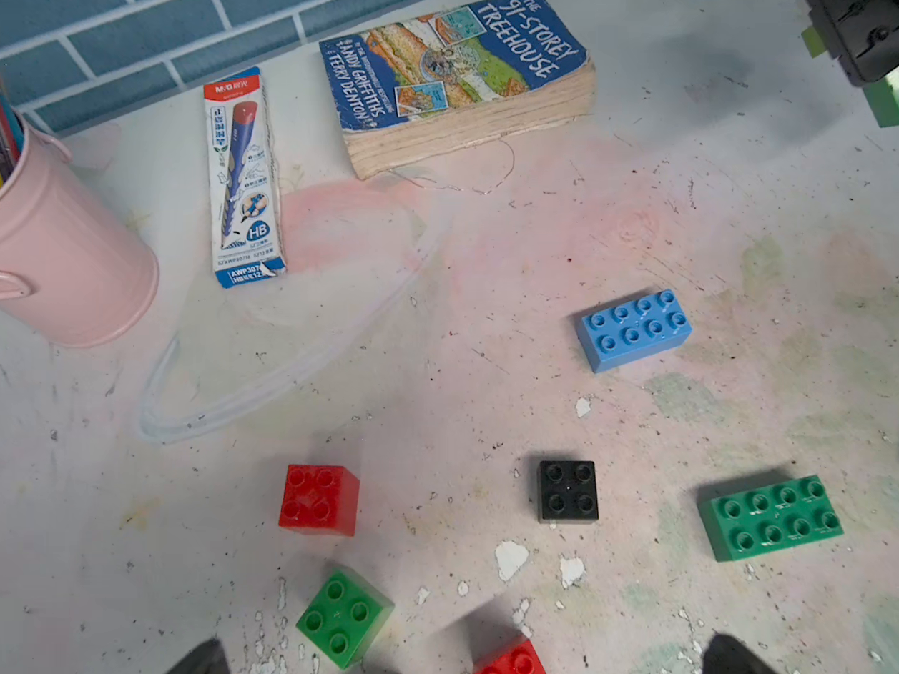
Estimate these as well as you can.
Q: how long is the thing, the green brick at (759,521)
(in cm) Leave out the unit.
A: 6.8
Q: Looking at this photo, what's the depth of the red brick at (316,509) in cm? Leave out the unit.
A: 25.7
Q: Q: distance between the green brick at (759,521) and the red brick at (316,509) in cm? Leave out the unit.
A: 24.2
